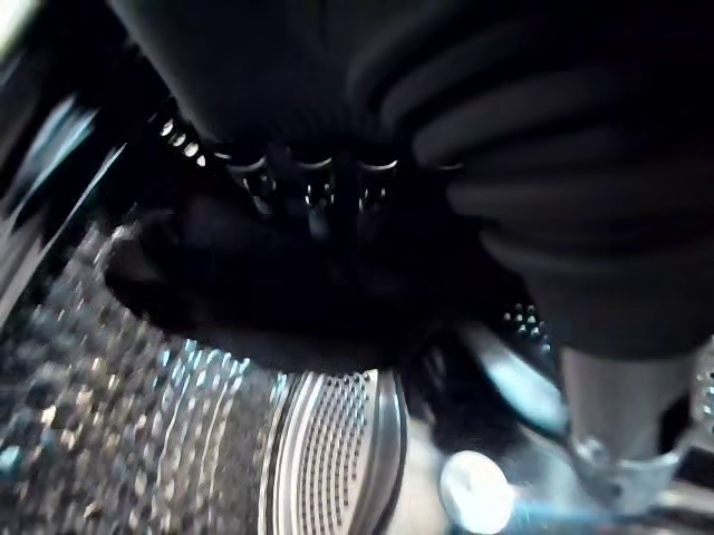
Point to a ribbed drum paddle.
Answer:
(334,456)

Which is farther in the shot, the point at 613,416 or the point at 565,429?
the point at 565,429

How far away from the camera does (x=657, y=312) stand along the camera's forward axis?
58 mm

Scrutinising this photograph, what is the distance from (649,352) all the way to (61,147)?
188 mm

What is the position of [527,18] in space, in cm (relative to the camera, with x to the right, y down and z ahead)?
(1.7, -2.8, 3.6)

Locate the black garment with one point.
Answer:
(244,290)

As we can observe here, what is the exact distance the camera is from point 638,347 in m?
0.064

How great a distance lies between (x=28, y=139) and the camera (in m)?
0.117

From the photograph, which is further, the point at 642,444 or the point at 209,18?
the point at 642,444

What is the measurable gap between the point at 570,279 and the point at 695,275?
0.017 m

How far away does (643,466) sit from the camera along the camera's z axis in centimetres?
8.5

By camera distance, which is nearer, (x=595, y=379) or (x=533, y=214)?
(x=533, y=214)

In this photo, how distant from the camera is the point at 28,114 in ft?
0.366

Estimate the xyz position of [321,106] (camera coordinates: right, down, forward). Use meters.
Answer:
(-0.007, -0.031, 0.060)

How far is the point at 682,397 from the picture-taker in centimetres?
7.1

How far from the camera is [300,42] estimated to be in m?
0.049

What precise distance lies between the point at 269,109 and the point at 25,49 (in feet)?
0.242

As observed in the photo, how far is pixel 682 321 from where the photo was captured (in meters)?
0.059

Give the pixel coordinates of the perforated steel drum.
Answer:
(133, 447)
